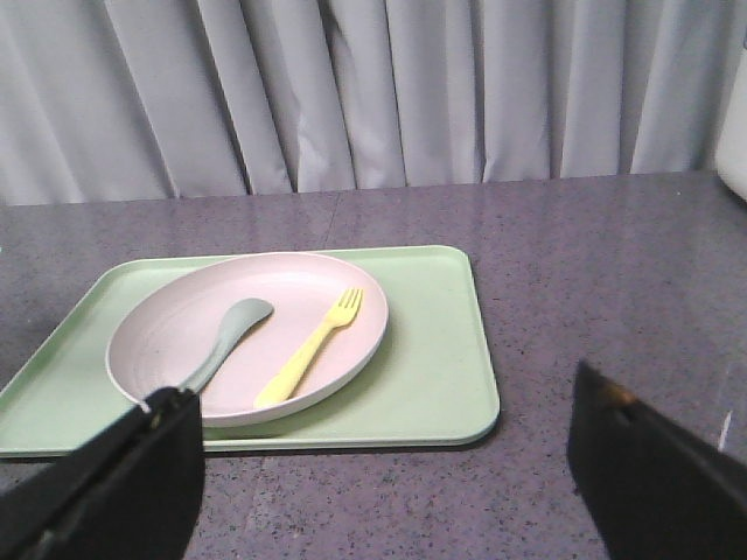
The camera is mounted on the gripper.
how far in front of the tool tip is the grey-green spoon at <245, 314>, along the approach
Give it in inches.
In the pointing direction, the distance still to close between the jaws and the grey-green spoon at <245, 314> is 14.2 in.
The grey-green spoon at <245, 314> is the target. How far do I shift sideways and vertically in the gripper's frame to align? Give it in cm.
To line the gripper up with the grey-green spoon at <245, 314> in its own frame, it should move 11.5 cm to the left and 14.6 cm down.
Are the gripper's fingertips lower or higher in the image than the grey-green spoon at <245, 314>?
The gripper's fingertips are lower in the image.
